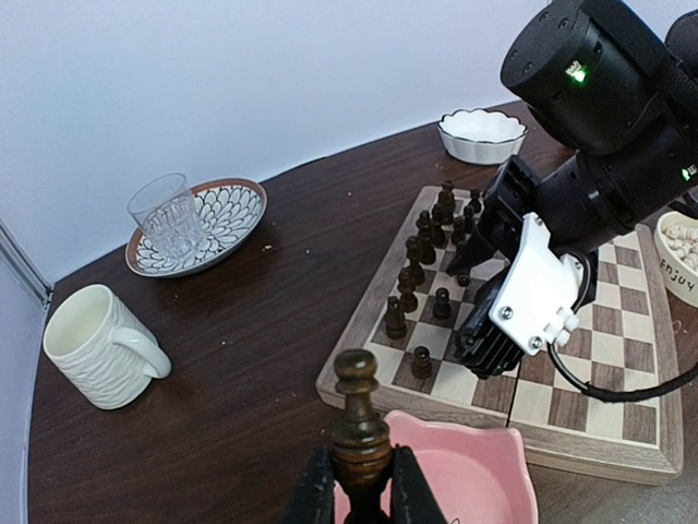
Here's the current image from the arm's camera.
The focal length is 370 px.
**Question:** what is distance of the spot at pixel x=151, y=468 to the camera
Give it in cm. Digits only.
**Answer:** 25

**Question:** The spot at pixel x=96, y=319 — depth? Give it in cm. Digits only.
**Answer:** 31

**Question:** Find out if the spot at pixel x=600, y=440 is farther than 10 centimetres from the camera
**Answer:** Yes.

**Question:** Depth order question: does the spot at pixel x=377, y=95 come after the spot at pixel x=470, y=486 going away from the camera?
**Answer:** Yes.

